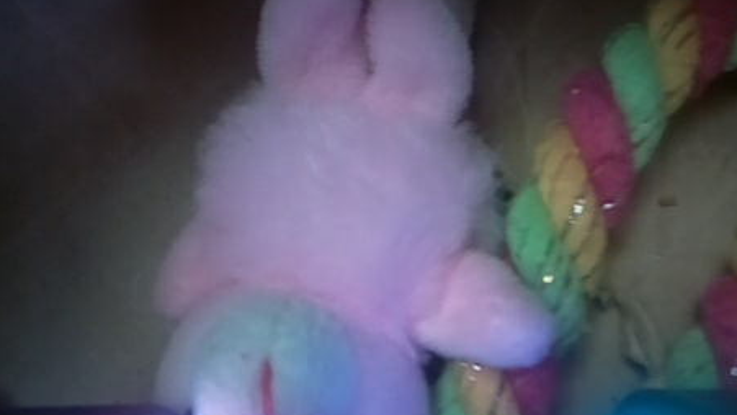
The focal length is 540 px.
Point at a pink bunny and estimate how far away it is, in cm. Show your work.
Position in the image: (326, 263)
Opposite edges: (182, 321), (487, 232)
Span in pixels = sqrt((487 - 182)^2 + (321 - 232)^2) = 318 px
True span: about 4.3 cm
Distance = focal length * true span / span in pixels = 540 * 4.3 / 318 = 7.3 cm
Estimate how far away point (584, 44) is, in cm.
9.5
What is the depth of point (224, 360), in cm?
6.2
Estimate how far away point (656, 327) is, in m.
0.09
